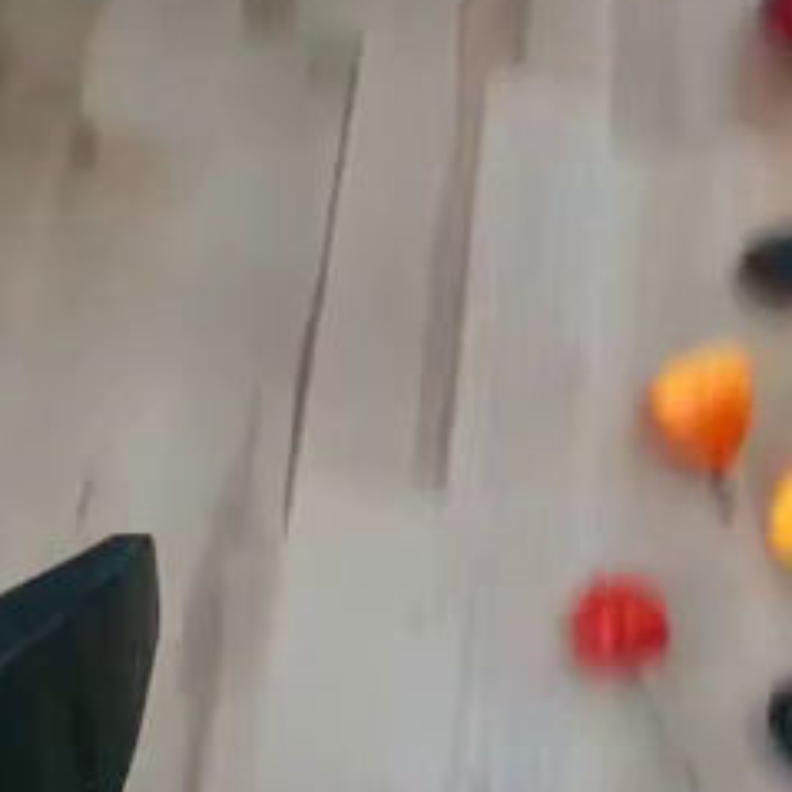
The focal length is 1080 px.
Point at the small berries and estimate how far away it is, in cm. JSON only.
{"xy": [700, 405], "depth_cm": 29.9}
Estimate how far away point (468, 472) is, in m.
0.31
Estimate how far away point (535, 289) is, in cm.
33.6
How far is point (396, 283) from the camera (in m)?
0.33
